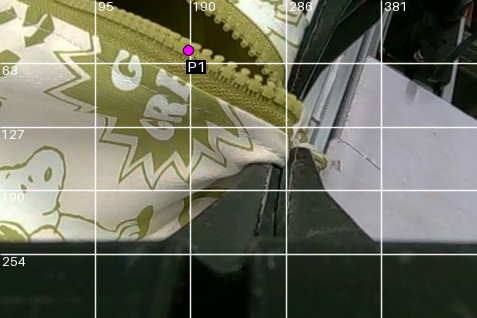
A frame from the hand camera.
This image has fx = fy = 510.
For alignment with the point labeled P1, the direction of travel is left.
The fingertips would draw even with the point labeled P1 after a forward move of 14 millimetres.
